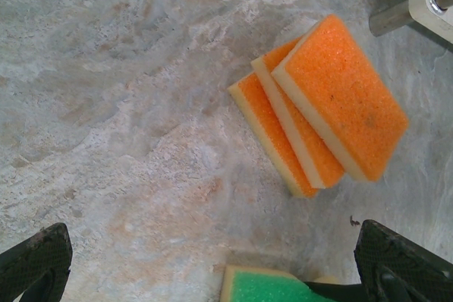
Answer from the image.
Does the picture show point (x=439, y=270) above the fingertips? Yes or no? No.
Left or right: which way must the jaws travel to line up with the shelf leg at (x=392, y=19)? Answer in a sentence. The side of the gripper that the shelf leg at (x=392, y=19) is on is the right.
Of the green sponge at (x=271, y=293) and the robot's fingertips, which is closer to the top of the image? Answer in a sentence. The robot's fingertips are closer to the top edge than the green sponge at (x=271, y=293).
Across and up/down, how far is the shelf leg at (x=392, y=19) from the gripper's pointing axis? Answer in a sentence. To line the gripper up with the shelf leg at (x=392, y=19) in its own frame, it should move 19.6 cm to the right and 3.8 cm up.
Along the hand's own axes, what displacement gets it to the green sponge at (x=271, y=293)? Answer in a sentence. The fingertips will meet the green sponge at (x=271, y=293) after a gripper-frame move of 4.6 cm to the right, 13.8 cm down and 7.6 cm forward.
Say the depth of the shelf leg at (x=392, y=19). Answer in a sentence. The shelf leg at (x=392, y=19) is at a depth of 31.8 cm.
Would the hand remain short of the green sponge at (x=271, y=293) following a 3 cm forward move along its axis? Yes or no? Yes
